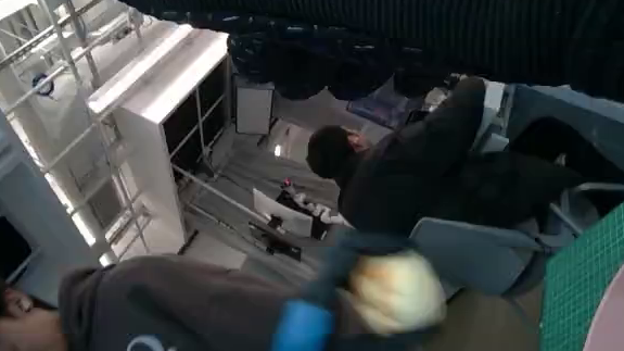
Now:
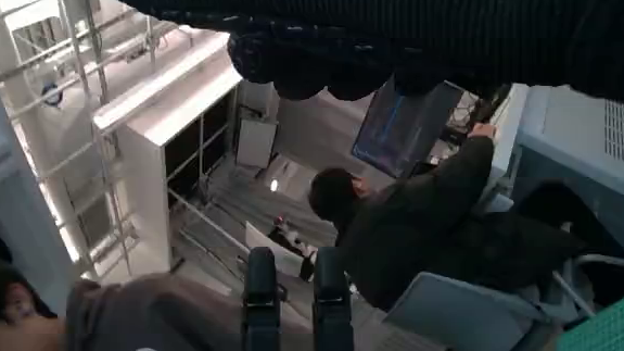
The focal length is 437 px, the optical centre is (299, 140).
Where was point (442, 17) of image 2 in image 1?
on the gripper
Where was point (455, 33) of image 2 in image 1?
on the gripper
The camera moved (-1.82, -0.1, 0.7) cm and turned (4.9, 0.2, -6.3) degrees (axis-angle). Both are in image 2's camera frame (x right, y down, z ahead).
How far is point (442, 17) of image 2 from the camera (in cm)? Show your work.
In image 1: it moves with the camera, so can't triangulate
Depth by eye ≈ 6.2 cm
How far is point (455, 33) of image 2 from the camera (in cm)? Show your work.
In image 1: it moves with the camera, so can't triangulate
Depth by eye ≈ 6.2 cm
